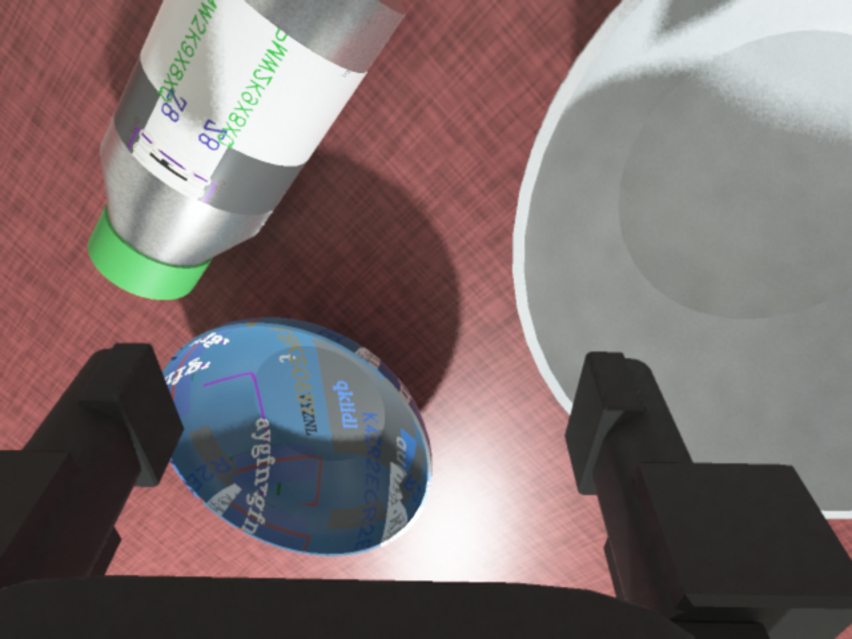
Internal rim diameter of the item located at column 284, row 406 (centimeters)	9.0
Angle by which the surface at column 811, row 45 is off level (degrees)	0
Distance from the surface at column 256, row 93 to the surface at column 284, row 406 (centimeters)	11.7
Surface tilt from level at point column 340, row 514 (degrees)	50
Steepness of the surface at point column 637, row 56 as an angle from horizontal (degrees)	51
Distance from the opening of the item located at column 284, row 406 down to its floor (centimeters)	2.5
